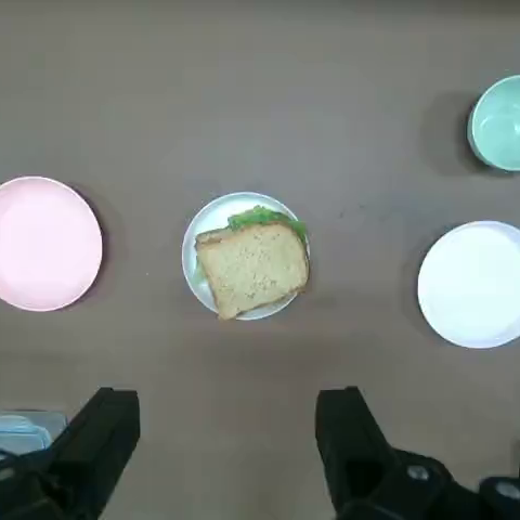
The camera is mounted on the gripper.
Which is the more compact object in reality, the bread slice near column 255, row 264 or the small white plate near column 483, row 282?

The bread slice.

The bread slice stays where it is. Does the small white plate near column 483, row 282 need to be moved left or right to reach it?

Left.

